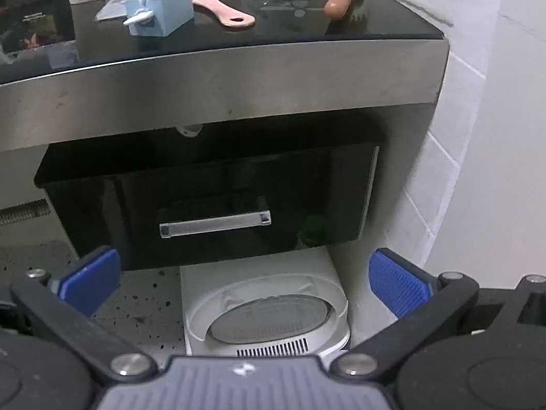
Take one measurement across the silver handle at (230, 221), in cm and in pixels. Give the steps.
True size ~ 14.6 cm
Edge pixels: (160, 231), (270, 217)
Size in pixels = sqrt((270 - 160)**2 + (231 - 217)**2) = 111 px
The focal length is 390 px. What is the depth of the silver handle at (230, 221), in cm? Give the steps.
Depth = focal length * true size / size in pixels = 390 * 14.6 / 111 = 51.3 cm
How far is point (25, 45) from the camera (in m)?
0.353
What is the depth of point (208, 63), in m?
0.301
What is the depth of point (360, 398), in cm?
4.8
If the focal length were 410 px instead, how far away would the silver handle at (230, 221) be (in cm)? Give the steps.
Depth = focal length * true size / size in pixels = 410 * 14.6 / 111 = 53.9 cm
